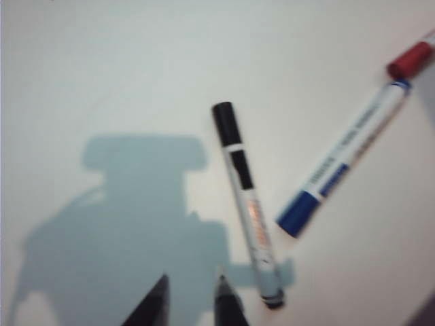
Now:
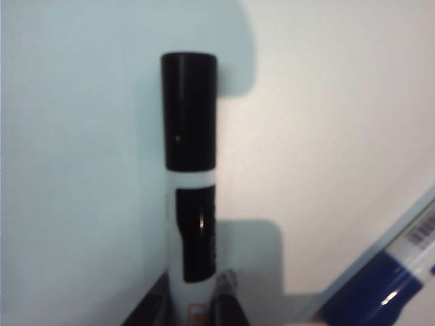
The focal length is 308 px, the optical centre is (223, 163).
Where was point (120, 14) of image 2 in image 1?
[189, 98]
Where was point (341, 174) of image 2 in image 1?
[281, 159]
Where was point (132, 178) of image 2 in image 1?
[191, 161]
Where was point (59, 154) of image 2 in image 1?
[162, 150]
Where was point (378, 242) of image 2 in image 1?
[302, 190]
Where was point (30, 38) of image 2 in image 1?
[156, 107]
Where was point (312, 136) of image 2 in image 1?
[267, 142]
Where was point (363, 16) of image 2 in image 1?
[282, 96]
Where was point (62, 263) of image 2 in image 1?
[158, 200]
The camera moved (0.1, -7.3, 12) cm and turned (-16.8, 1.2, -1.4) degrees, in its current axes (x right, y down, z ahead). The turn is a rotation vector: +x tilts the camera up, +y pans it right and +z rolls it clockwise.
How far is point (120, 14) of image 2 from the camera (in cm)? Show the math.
Same point in image 1: (189, 98)
Lens distortion: small
Without the rotation = (189, 98) rotated by (16.8, -1.2, 1.4) degrees = (181, -7)
Parallax in x = 181 − 120 = 61 px
Pixels from centre = 181 − 223 = -42 px
Depth = (focal length × move right − pixels from centre × move ahead) / parallax = (308 × 0.1 − (-42) × 12) / 61 = (30.8 − (-504)) / 61 = 534.8 / 61 = 8.8 cm
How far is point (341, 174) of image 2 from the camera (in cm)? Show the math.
Same point in image 1: (281, 159)
Lens distortion: small
Without the rotation = (281, 159) rotated by (16.8, -1.2, 1.4) degrees = (278, 67)
Parallax in y = 67 − 174 = -107 px
Pixels from centre = 67 − 163 = -96 px
Depth = (focal length × move down − pixels from centre × move ahead) / parallax = (308 × (-7.3) − (-96) × 12) / (-107) = (-2248.4 − (-1152)) / (-107) = -1096.4 / (-107) = 10.2 cm
